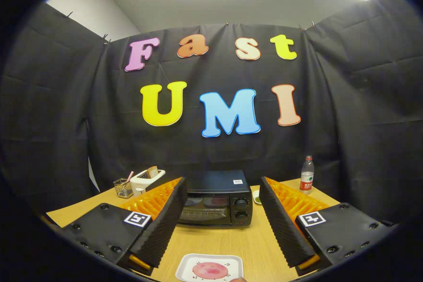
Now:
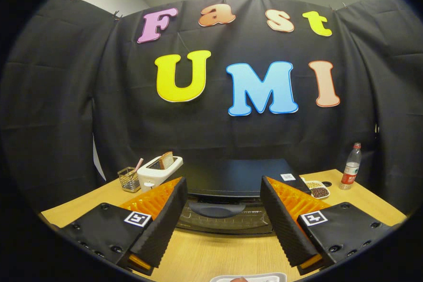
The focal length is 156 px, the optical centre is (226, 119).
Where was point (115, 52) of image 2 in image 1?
[105, 77]
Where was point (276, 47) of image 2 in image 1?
[243, 75]
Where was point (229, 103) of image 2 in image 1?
[202, 127]
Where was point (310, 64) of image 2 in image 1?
[273, 89]
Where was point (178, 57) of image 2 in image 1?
[159, 86]
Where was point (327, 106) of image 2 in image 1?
[288, 124]
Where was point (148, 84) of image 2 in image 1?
[135, 110]
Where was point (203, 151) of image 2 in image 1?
[182, 166]
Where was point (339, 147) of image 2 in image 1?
[303, 159]
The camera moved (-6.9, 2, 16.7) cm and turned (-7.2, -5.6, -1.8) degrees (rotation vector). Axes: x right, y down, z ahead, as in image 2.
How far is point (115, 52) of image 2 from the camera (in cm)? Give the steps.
In image 1: (105, 77)
Lens distortion: too large to triangulate
Depth ≈ 83.4 cm
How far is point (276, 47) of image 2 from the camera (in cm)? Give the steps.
In image 1: (243, 75)
Lens distortion: too large to triangulate
Depth ≈ 77.4 cm
